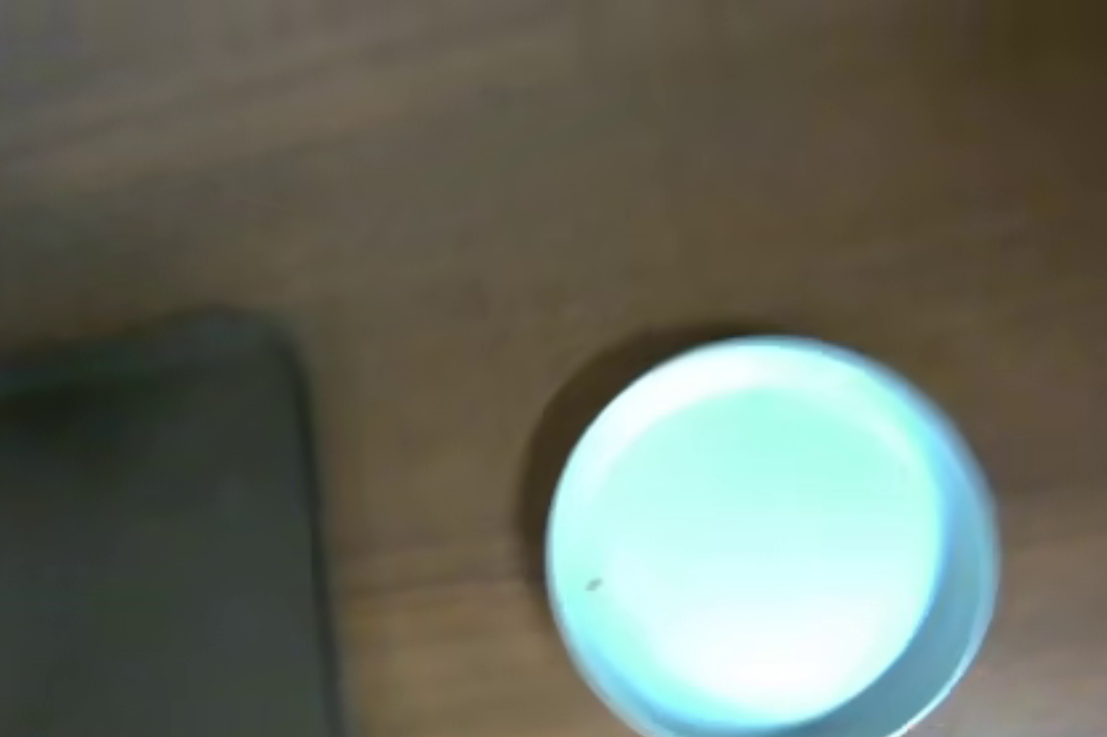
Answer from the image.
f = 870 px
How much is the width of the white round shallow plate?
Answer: roughly 18.8 cm
